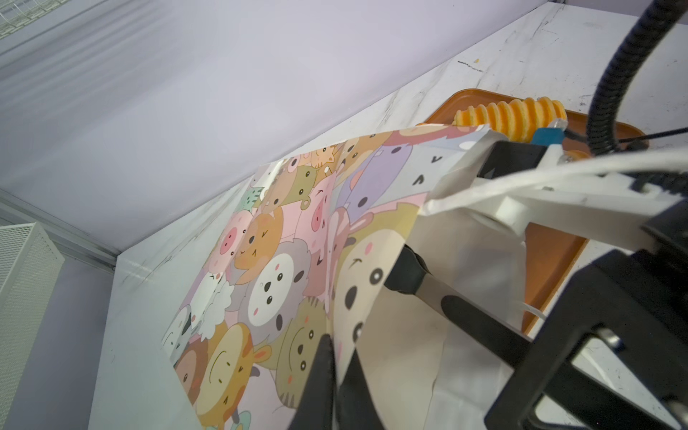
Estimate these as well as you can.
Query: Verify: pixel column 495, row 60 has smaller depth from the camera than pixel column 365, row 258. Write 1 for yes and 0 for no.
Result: 0
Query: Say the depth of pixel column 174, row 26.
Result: 35.5 cm
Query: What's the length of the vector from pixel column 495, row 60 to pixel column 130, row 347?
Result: 82.5 cm
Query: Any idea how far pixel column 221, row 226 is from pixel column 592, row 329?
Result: 48.5 cm
